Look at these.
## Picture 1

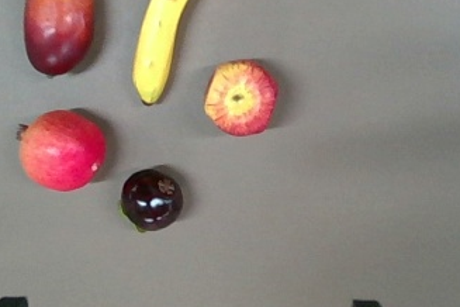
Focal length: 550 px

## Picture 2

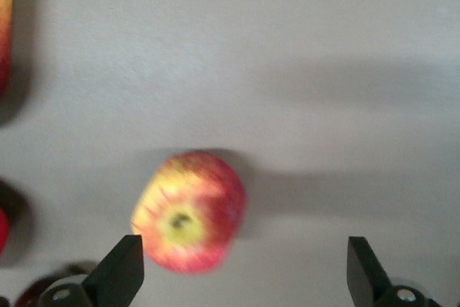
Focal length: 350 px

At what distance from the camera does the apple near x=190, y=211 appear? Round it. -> roughly 0.20 m
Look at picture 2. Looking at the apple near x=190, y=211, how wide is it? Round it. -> roughly 0.06 m
